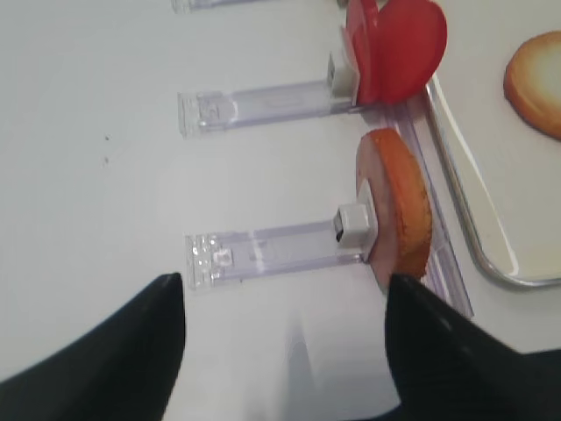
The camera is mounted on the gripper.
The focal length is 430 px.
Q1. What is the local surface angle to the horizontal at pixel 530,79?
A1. 4°

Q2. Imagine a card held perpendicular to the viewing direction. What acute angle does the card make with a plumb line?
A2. 68°

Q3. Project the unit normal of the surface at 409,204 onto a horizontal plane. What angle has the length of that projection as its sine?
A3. 15°

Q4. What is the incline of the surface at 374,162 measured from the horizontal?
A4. 87°

